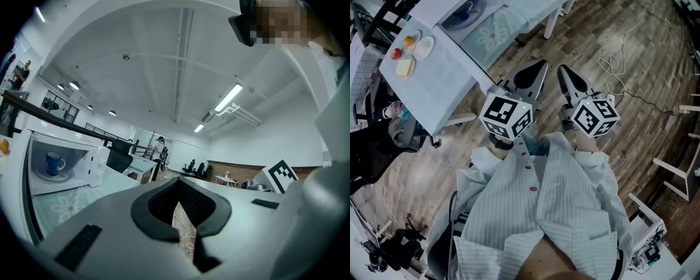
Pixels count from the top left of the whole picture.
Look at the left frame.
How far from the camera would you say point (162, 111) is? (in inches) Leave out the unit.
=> 191.7
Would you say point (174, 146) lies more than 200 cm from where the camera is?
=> Yes.
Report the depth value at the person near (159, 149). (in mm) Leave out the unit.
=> 2745
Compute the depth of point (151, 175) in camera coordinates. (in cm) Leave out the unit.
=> 201.0
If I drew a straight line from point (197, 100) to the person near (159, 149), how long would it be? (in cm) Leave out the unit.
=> 239.9
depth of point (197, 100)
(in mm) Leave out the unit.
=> 3131
